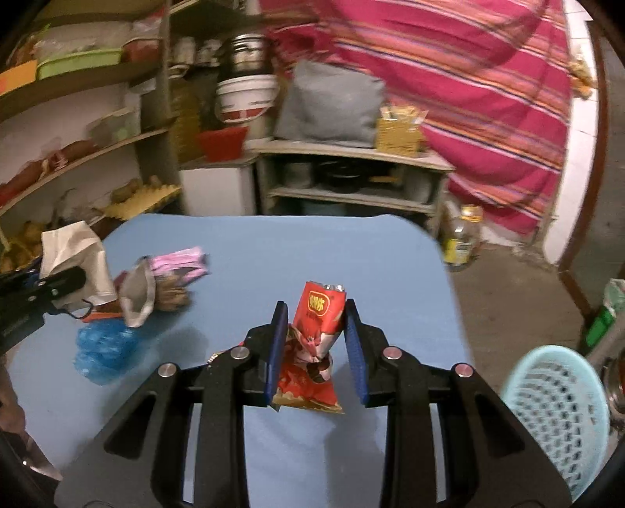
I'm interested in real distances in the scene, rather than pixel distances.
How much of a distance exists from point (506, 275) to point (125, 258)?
163.1 cm

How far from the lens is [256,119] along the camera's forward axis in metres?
0.995

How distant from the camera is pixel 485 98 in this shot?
80.1cm

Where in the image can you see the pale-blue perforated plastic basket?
(555, 406)

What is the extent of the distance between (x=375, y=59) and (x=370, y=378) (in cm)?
128.5

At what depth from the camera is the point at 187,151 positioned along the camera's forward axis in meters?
0.938

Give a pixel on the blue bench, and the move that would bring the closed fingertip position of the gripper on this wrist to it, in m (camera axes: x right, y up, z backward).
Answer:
(352, 258), offset (0.061, 0.022, -0.241)

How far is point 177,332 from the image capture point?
0.251 m

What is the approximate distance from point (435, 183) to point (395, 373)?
0.920 m

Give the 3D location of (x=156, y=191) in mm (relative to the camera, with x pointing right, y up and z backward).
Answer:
(-662, 246, -851)

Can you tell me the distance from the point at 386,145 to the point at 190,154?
859 millimetres

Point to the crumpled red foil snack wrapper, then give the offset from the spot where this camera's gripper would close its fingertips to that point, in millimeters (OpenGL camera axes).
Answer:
[318, 313], offset (2, 6, 18)

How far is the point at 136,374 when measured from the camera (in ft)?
0.634

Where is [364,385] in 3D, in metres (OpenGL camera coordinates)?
(0.016, -0.042, -0.064)

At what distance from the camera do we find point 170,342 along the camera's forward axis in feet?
0.784

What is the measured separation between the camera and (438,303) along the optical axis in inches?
11.21

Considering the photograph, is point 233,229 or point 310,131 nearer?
point 233,229

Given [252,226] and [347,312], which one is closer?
[347,312]

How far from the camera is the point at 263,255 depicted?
38.0 cm

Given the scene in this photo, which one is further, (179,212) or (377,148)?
(179,212)
